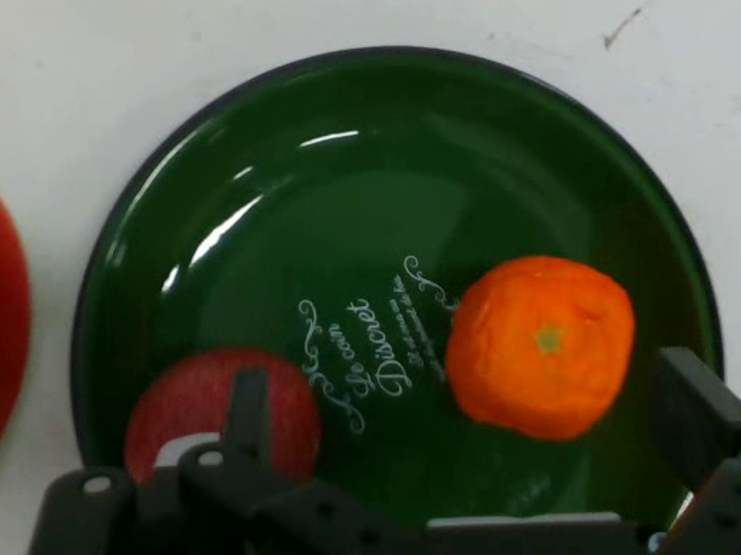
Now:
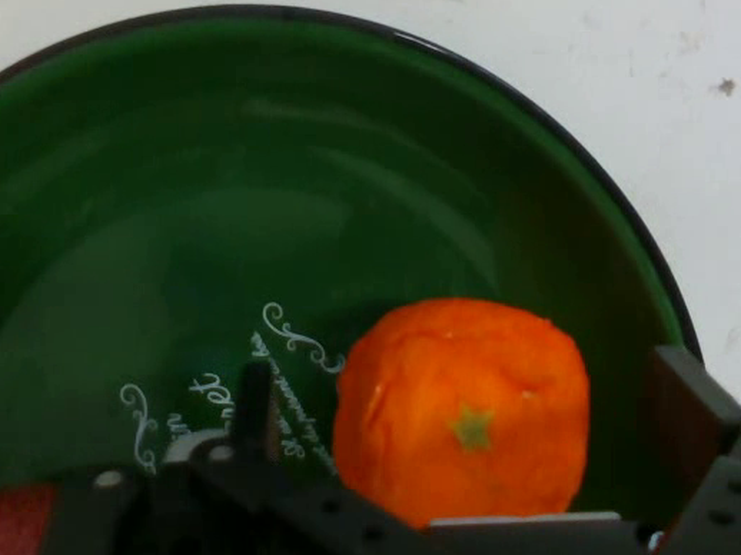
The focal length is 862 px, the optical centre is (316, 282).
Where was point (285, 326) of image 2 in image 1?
[418, 273]
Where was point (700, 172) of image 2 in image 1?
[738, 198]
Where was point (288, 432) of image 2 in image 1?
[413, 347]
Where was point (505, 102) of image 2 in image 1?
[596, 129]
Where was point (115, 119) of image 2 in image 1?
[320, 117]
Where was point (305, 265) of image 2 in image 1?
[438, 233]
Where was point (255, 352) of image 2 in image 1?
[395, 289]
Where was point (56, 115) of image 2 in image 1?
[283, 110]
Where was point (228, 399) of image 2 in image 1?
[373, 319]
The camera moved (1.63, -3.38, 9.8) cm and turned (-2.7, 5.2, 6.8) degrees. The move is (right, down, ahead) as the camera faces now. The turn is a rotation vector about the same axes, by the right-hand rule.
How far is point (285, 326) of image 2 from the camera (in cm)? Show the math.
Same point in image 1: (418, 273)
Lens distortion: small
With the camera's turn undone = (418, 273) rotated by (2.7, -5.2, -6.8) degrees = (335, 225)
Parallax in y = 225 - 326 = -101 px
Pixels from centre = 225 - 282 = -57 px
Depth = (focal length * move down - pixels from centre * move ahead) / parallax = (862 * (-3.38) - (-57) * 9.8) / (-101) = (-2913.56 - (-558.6)) / (-101) = -2354.96 / (-101) = 23.3 cm
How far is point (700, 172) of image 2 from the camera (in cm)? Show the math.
Same point in image 1: (738, 198)
Lens distortion: small
With the camera's turn undone = (738, 198) rotated by (2.7, -5.2, -6.8) degrees = (633, 117)
Parallax in x = 633 - 700 = -67 px
Pixels from centre = 633 - 316 = 317 px
Depth = (focal length * move right - pixels from centre * move ahead) / parallax = (862 * 1.63 - 317 * 9.8) / (-67) = (1405.06 - 3106.6) / (-67) = -1701.54 / (-67) = 25.4 cm
